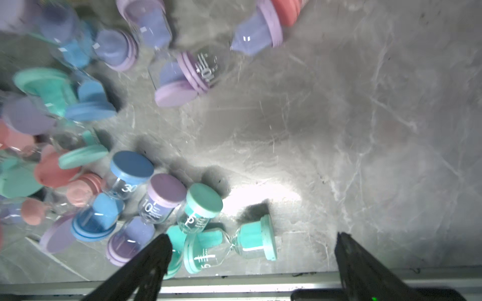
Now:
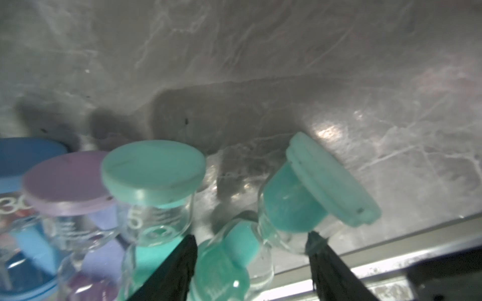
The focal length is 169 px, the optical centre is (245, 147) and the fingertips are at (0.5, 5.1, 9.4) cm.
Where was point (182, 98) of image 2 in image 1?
[222, 171]
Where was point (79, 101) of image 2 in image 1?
[174, 150]
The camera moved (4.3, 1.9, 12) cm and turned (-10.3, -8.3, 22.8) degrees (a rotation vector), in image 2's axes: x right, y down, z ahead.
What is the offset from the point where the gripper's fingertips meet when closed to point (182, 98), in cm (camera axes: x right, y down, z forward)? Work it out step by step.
Match in image 1: (222, 171)
Lens distortion: small
With the camera's turn undone = (222, 171) rotated by (10.3, 8.3, -22.8) degrees = (251, 143)
Parallax in x = 251 - 182 = 69 px
Pixels from centre = 251 - 245 = 6 px
Depth = (focal length * move right - pixels from centre * move ahead) / parallax = (169 * 4.3 - 6 * 12) / 69 = (726.7 - 72) / 69 = 654.7 / 69 = 9.5 cm
Right of the camera ~ -3.5 cm
Down from the camera ~ -2.6 cm
From the fingertips = (right, down, depth) - fingertips = (-3.5, -2.6, 9.5) - (0.5, 5.1, 9.4) = (-4.0, -7.7, 0.1) cm
Between the fingers? no
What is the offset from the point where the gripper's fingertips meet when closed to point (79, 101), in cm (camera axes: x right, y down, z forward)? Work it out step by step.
Match in image 1: (174, 150)
Lens distortion: small
With the camera's turn undone = (174, 150) rotated by (10.3, 8.3, -22.8) degrees = (201, 142)
Parallax in x = 201 - 79 = 122 px
Pixels from centre = 201 - 245 = -44 px
Depth = (focal length * move right - pixels from centre * move ahead) / parallax = (169 * 4.3 - (-44) * 12) / 122 = (726.7 - (-528)) / 122 = 1254.7 / 122 = 10.3 cm
Right of the camera ~ -10.1 cm
Down from the camera ~ -2.6 cm
From the fingertips = (right, down, depth) - fingertips = (-10.1, -2.6, 10.3) - (0.5, 5.1, 9.4) = (-10.6, -7.7, 0.9) cm
Between the fingers? no
